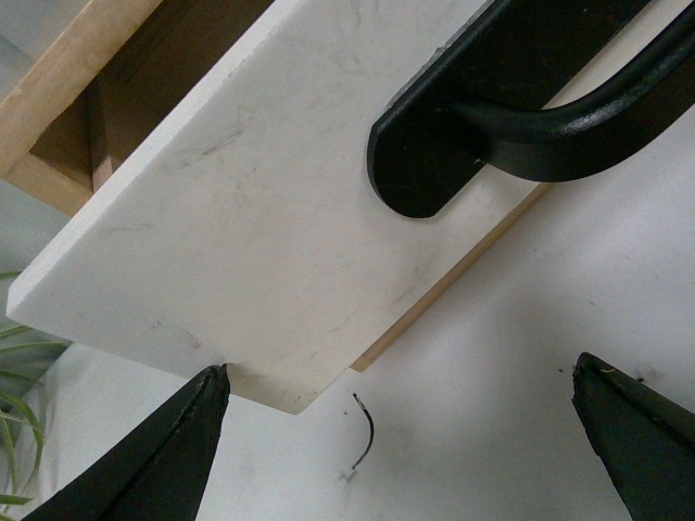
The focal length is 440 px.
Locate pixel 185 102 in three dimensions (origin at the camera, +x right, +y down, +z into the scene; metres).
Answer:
(-0.030, -0.030, 0.079)

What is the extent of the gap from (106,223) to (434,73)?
0.069 m

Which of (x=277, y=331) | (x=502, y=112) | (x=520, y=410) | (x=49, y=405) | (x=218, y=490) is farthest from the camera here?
(x=49, y=405)

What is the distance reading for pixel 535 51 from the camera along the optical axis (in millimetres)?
88

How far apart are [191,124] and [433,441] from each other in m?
0.190

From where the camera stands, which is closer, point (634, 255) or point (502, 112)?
point (502, 112)

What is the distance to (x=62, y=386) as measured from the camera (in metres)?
0.469

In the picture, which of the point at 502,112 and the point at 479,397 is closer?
the point at 502,112

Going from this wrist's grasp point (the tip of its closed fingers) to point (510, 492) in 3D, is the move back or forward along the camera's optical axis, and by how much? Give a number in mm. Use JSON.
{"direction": "forward", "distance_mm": 82}

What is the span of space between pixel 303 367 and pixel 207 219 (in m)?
0.055

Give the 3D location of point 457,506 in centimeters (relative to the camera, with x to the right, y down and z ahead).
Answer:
(5.0, 10.8, 19.3)

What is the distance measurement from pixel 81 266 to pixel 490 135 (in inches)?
3.19

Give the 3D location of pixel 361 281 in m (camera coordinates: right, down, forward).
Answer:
(0.004, 0.004, 0.114)

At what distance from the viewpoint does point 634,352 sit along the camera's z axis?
0.181m

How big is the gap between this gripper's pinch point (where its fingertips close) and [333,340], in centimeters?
2.4

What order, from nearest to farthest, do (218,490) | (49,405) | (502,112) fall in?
(502,112) < (218,490) < (49,405)

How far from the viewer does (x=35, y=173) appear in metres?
0.125

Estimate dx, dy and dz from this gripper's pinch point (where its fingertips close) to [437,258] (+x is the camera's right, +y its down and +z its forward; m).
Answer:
(0.016, -0.024, 0.019)

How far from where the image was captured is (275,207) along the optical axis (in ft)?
0.302

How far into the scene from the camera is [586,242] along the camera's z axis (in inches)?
8.48

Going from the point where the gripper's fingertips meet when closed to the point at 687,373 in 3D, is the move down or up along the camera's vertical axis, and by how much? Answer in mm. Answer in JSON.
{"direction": "down", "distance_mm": 20}

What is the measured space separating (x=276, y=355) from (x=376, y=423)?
0.140 metres

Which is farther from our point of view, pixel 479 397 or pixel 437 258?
pixel 479 397

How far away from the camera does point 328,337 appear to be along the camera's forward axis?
0.120m

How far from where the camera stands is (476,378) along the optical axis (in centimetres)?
21.6

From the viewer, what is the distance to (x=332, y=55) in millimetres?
79

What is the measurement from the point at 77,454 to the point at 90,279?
398 millimetres
